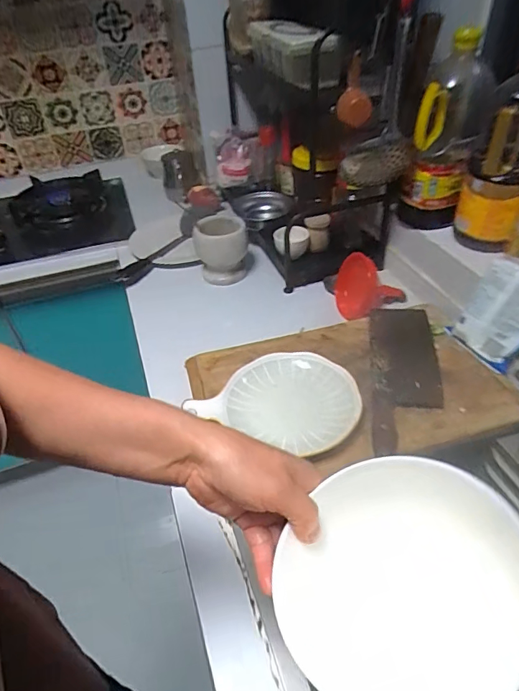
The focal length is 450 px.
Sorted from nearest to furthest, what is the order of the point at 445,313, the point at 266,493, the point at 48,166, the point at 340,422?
the point at 266,493
the point at 340,422
the point at 445,313
the point at 48,166

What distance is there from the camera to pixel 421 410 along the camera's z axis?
24.40 inches

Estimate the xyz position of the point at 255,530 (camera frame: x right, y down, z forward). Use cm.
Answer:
(-0.3, 13.1, 31.9)

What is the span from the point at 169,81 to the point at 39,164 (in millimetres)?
510

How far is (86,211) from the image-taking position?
1212 millimetres

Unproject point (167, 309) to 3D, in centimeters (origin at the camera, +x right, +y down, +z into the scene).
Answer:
(-20.7, -8.1, 101.4)

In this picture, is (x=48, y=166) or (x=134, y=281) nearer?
(x=134, y=281)

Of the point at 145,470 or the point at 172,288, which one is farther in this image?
the point at 172,288

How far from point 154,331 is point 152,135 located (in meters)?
0.784

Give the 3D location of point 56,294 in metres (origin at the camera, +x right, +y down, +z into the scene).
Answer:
(-0.483, -0.120, 1.068)

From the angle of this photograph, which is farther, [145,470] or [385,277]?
[385,277]

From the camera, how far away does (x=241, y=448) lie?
29.8cm

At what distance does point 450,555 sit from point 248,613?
29.2 centimetres

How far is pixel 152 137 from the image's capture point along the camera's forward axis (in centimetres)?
143.9

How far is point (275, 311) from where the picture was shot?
93.9cm

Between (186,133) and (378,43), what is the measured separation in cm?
93.7

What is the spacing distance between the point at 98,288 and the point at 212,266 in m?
0.306

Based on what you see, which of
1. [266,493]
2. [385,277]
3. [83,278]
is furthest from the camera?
[83,278]

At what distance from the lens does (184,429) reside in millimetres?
301

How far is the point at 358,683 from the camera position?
0.760 feet

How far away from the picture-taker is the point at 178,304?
3.304 feet

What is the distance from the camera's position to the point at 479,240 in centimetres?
75.1

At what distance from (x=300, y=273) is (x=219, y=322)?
0.212 metres
